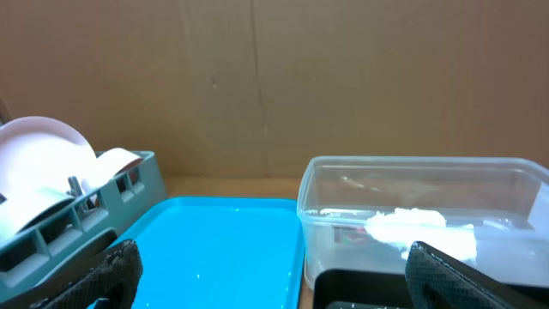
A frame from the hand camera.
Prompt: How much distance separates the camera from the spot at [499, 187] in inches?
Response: 16.4 inches

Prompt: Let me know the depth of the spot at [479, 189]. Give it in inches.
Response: 16.9 inches

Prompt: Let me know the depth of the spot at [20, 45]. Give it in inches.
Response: 26.9 inches

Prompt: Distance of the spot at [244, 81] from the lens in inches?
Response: 23.1 inches

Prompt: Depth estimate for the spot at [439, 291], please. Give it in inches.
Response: 3.1 inches

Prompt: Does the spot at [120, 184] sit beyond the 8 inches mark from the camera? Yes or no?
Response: yes

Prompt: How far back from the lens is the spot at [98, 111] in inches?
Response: 27.6 inches

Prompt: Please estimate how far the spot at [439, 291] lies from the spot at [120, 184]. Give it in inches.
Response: 20.2 inches

